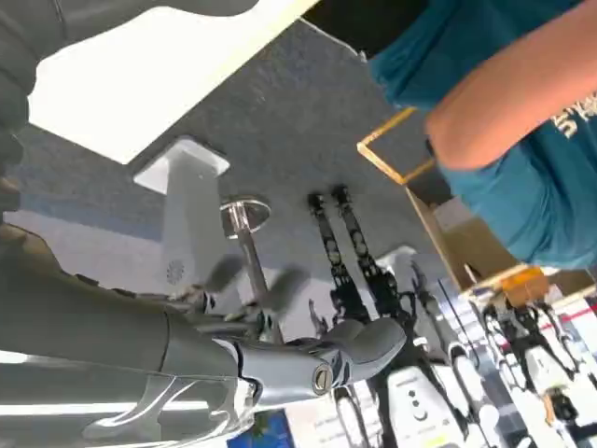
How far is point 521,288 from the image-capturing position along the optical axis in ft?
7.100

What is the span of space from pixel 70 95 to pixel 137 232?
166.2 centimetres

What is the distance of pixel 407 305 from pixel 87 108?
1.898m

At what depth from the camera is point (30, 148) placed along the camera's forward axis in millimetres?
1406

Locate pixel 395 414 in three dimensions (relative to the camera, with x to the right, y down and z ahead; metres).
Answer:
(0.429, 0.841, 1.765)

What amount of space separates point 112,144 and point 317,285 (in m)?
2.849

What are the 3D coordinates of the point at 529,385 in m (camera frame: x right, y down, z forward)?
(2.016, 1.408, 3.503)

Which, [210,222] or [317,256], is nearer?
[210,222]

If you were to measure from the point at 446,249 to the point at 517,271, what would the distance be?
44.7 centimetres

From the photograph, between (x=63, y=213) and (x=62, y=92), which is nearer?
(x=62, y=92)

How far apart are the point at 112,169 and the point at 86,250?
0.627m

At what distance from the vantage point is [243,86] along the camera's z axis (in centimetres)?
151.7

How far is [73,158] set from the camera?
1.506 metres

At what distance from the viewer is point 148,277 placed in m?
2.450

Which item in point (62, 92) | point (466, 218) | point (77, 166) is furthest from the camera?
point (466, 218)

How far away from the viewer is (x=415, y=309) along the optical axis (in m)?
2.076

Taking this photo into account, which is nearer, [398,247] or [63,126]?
[63,126]

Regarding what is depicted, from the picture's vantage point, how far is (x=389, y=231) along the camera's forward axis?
2.977 m

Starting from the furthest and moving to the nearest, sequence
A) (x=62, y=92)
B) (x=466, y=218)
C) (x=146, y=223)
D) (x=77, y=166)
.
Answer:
(x=466, y=218) → (x=146, y=223) → (x=77, y=166) → (x=62, y=92)

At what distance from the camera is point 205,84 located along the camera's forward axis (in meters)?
0.514

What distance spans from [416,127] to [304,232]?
0.950 metres

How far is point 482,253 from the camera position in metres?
2.436

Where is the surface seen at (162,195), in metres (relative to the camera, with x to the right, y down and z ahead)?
(-0.625, -0.130, 1.852)
